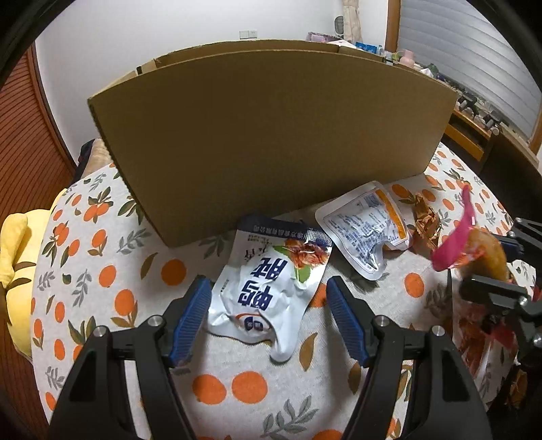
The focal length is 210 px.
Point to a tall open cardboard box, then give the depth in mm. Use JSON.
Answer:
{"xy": [271, 134], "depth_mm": 103}

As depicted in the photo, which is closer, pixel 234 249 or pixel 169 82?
pixel 169 82

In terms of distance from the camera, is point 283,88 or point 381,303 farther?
point 381,303

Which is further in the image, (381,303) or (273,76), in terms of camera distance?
(381,303)

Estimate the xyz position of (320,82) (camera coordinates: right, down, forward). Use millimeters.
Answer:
(26, -71, 84)

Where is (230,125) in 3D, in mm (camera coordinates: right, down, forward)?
(-19, -47, 90)

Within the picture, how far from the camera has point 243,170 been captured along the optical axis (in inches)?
4.59

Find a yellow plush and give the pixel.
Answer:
[13, 271]

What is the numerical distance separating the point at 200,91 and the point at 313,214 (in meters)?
0.125

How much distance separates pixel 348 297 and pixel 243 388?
7.8 centimetres

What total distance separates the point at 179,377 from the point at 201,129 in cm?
13.8

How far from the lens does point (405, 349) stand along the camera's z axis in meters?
0.059

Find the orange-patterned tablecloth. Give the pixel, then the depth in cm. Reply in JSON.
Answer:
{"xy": [101, 271], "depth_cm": 13.2}

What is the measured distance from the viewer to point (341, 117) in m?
0.107

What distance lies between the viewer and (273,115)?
0.093 m

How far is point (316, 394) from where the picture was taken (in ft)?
0.286

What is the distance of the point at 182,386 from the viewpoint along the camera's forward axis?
8.8 centimetres

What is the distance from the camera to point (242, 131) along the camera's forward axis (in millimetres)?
95

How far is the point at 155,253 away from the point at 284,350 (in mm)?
117

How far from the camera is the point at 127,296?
121 millimetres
